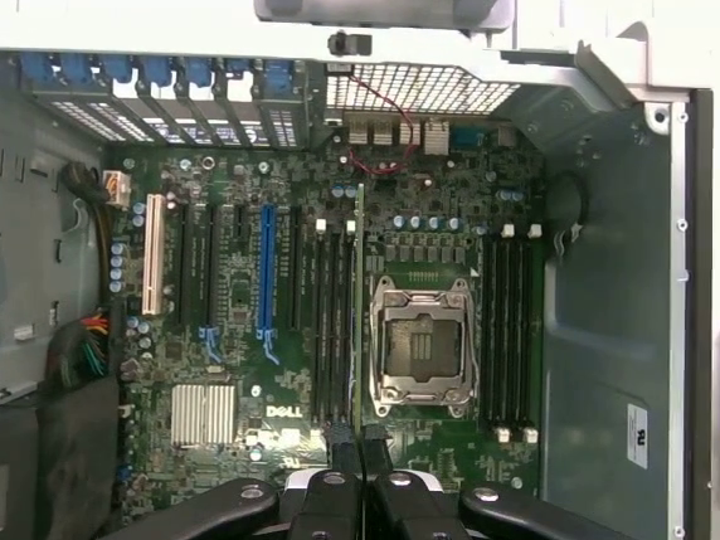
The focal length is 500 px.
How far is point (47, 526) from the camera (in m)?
0.255
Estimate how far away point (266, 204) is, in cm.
36.7
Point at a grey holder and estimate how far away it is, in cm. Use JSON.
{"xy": [481, 6], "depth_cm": 38.0}
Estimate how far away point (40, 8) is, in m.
0.384
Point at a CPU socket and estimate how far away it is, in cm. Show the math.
Position in the image: (423, 359)
Edges: (422, 291), (422, 404)
Apparent size = 404 - 291 = 113 px
Real size ≈ 8.3 cm
Depth = focal length × real size / apparent size = 500 × 8.3 / 113 = 36.7 cm
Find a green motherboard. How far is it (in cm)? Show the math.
Position in the image: (254, 356)
Edges: (125, 332), (540, 315)
Apparent size = √((540 - 125)² + (332 - 315)²) = 415 px
Real size ≈ 30.4 cm
Depth = focal length × real size / apparent size = 500 × 30.4 / 415 = 36.6 cm
